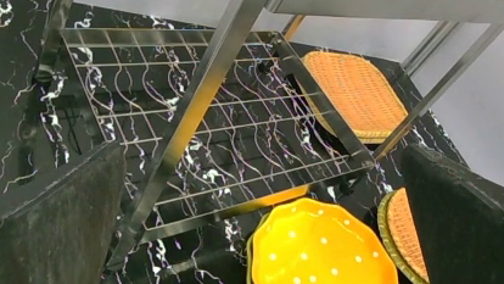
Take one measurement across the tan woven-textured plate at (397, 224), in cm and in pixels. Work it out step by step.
Real size ≈ 12.7 cm
Edges: (388, 195), (411, 281)
Size in the image = sqrt((411 - 388)^2 + (281 - 195)^2) = 89 px
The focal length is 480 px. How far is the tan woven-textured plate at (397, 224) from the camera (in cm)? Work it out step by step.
Depth = focal length * real size / size in the image = 480 * 12.7 / 89 = 68.5 cm
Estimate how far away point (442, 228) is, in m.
0.12
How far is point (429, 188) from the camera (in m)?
0.13
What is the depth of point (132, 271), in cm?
49.0
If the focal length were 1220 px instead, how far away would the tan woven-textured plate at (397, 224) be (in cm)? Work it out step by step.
Depth = focal length * real size / size in the image = 1220 * 12.7 / 89 = 174.1 cm
